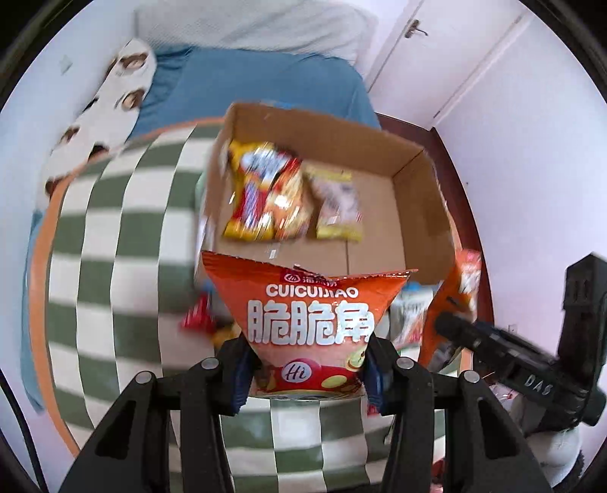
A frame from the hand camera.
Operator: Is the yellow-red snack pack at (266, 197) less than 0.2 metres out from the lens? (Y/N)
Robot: N
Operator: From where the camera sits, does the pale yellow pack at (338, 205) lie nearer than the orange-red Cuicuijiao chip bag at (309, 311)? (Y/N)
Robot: N
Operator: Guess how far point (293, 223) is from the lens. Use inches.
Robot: 12.2 inches
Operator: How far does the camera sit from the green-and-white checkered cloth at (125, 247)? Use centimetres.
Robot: 26.1 centimetres
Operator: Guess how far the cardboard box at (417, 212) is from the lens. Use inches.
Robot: 14.2 inches
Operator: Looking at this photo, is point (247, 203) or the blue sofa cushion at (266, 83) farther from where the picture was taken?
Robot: the blue sofa cushion at (266, 83)
